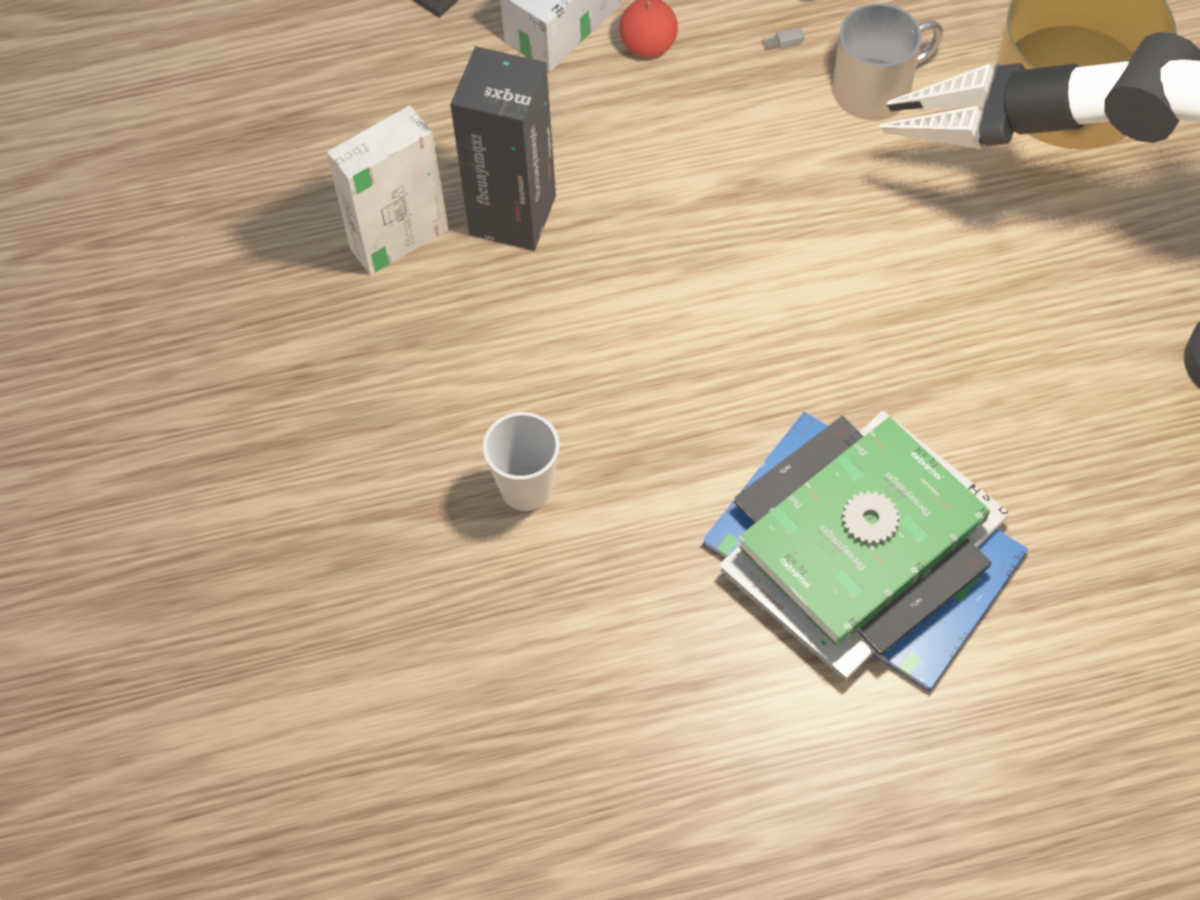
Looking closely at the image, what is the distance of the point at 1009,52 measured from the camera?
74.53 inches

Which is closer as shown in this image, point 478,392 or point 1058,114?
point 1058,114

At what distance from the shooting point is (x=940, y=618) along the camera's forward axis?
1.68 metres

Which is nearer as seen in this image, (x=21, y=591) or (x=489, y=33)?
(x=21, y=591)

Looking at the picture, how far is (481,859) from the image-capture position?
62.74 inches

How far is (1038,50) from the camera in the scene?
6.529 feet

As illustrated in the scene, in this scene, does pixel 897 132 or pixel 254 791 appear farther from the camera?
pixel 897 132

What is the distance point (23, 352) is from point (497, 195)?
0.49m

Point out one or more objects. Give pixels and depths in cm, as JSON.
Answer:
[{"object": "box", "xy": [505, 147], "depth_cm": 174.5}, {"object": "gear", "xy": [864, 528], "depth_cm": 166.5}]

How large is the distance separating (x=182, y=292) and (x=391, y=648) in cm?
44.9

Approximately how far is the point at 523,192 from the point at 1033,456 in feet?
1.80

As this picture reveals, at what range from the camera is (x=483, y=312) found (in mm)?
1854

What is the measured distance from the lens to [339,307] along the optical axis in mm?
1861

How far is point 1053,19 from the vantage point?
1995mm

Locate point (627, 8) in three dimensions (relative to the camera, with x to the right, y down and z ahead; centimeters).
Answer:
(2.9, -46.7, 197.3)

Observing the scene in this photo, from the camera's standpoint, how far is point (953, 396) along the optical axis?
179.7 cm

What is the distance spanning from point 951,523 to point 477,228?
565 mm

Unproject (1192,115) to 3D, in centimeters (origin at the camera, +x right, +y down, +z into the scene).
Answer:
(50.7, -28.6, 159.9)
